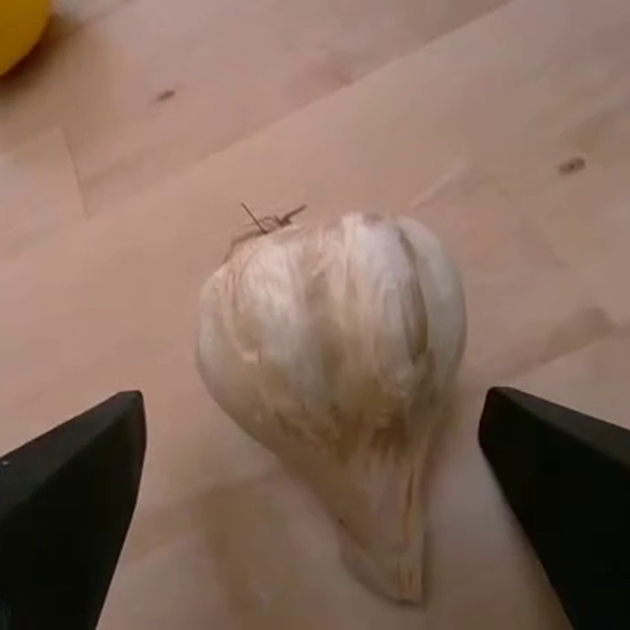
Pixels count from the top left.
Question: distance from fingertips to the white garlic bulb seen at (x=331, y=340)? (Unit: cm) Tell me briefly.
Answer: Roughly 3 centimetres.

